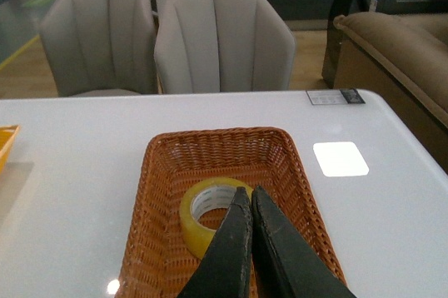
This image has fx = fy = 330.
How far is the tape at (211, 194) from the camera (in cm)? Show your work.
Actual span ~ 10.7 cm
Edge pixels: (183, 238), (231, 179)
Apparent span = sqrt((231 - 183)**2 + (238 - 179)**2) = 76 px
Depth = focal length * actual span / apparent span = 330 * 10.7 / 76 = 46.5 cm
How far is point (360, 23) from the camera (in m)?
1.509
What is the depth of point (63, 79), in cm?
139.7
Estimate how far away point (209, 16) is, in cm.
113.3
